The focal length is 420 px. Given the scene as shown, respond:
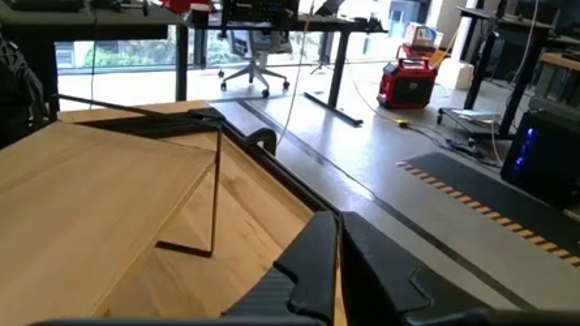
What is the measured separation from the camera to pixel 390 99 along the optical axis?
3.882 m

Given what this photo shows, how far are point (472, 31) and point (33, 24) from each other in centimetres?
483.5

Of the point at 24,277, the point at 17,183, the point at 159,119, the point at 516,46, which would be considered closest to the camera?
the point at 24,277

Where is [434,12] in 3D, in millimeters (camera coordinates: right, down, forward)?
(1736, -1805, 5001)

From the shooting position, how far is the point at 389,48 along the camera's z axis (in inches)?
199.19

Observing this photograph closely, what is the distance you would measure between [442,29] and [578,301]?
3.892 metres

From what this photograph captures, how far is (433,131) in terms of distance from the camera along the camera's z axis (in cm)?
354.2

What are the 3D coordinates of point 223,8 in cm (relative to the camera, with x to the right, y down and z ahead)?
(-36.8, -86.0, 234.6)

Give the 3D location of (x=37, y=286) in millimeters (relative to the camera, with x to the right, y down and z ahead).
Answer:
(-164, 80, 277)

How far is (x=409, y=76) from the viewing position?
3851 mm

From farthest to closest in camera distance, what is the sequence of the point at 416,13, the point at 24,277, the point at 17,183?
1. the point at 416,13
2. the point at 17,183
3. the point at 24,277

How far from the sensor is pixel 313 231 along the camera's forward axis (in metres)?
0.091

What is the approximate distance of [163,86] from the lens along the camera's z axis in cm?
344.1

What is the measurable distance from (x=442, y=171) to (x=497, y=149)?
2.211ft

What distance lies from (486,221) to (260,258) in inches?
85.38

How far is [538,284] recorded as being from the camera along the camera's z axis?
1.930 metres

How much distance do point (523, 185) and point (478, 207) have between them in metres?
0.555

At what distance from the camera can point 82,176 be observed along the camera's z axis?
0.400 metres

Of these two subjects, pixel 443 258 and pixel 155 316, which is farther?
pixel 443 258

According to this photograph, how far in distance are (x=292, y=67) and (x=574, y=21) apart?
94.43 inches

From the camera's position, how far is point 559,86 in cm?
301.2

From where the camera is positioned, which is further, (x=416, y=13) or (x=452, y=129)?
(x=416, y=13)

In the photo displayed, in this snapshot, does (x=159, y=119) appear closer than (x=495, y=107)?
Yes
